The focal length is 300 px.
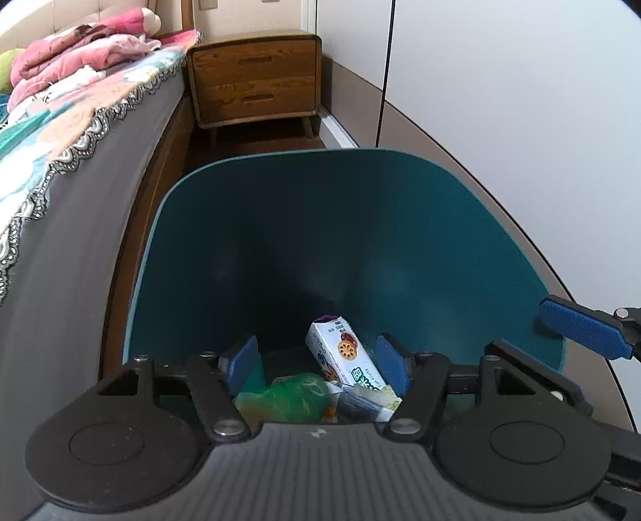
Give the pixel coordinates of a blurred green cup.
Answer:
(289, 401)

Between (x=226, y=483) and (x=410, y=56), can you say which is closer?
(x=226, y=483)

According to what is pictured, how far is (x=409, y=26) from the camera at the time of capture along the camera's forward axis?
1.406ft

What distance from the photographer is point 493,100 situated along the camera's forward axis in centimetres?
31.3

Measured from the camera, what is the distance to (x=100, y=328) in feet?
0.936

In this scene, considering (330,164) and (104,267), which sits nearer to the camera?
(330,164)

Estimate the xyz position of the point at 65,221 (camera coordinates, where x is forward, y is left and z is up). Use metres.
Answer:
(0.230, 0.263, 0.046)

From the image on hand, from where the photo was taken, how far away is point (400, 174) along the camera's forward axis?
24.5cm

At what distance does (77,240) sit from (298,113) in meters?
1.016

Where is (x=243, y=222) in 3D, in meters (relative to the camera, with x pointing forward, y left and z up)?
(0.251, 0.062, 0.037)

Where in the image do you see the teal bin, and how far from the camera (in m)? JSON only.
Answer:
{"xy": [281, 249], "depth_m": 0.283}

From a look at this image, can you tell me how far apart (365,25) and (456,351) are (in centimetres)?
79.7

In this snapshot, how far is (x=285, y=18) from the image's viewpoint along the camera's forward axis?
1018mm

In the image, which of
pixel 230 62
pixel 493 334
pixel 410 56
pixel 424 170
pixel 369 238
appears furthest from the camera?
pixel 230 62

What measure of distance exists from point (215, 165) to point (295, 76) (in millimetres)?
969

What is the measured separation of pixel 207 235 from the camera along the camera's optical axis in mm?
230

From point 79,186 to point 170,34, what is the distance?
3.629 feet

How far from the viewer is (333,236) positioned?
288mm

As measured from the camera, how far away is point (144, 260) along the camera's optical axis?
0.142m

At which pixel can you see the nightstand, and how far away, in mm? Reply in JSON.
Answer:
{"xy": [257, 80], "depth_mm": 930}

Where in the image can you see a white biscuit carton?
(345,357)

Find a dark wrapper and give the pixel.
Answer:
(361, 405)
